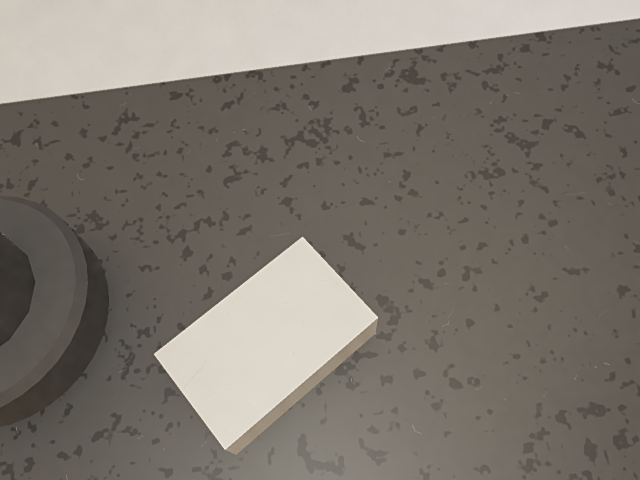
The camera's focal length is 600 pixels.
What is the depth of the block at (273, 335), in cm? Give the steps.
True size ≈ 8.5 cm
Edge pixels: (193, 406), (340, 277)
Apparent size = √((340 - 193)² + (406 - 277)²) = 196 px
Depth = focal length × true size / apparent size = 600 × 8.5 / 196 = 26.0 cm
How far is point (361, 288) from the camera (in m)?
0.300
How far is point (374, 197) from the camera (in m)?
0.321
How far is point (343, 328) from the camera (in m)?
0.264
